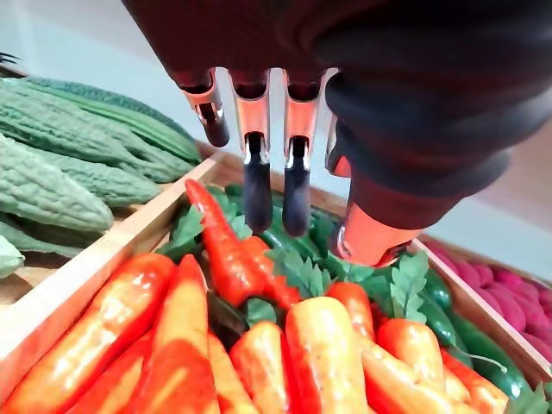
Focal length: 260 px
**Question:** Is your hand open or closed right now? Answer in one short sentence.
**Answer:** My hand is open, with the fingers extended.

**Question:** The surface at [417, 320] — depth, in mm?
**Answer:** The surface at [417, 320] sits about 226 mm away.

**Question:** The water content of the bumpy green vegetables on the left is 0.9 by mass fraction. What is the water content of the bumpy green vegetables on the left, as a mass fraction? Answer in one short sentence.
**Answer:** Their water content is 0.9 by mass fraction.

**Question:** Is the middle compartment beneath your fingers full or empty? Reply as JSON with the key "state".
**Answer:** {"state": "full"}

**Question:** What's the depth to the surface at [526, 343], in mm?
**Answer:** The surface at [526, 343] sits about 293 mm away.

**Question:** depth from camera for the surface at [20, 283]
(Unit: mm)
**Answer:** Estimated at 173 mm.

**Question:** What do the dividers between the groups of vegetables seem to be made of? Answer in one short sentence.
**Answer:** They seem to be made of wood.

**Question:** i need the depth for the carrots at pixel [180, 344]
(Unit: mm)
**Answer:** Looks like 139 mm.

